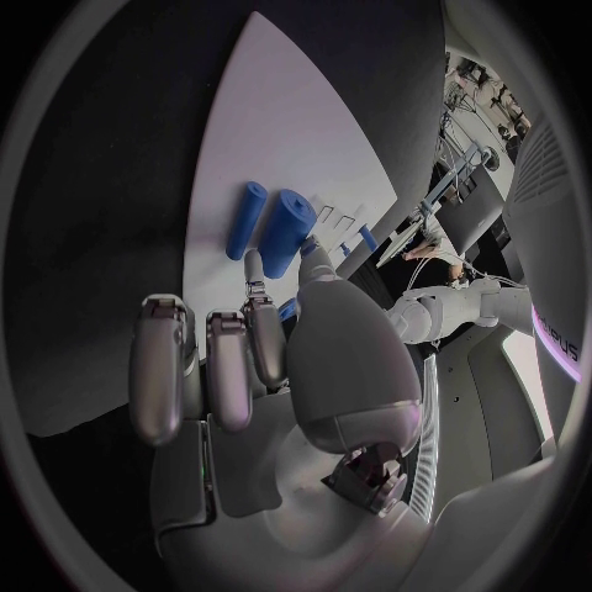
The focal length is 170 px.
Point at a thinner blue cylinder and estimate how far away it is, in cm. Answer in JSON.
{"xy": [247, 221], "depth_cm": 10.0}
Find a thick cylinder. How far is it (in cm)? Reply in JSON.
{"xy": [285, 232], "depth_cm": 11.8}
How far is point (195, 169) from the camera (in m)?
0.070
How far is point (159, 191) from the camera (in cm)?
6.6
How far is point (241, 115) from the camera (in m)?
0.060
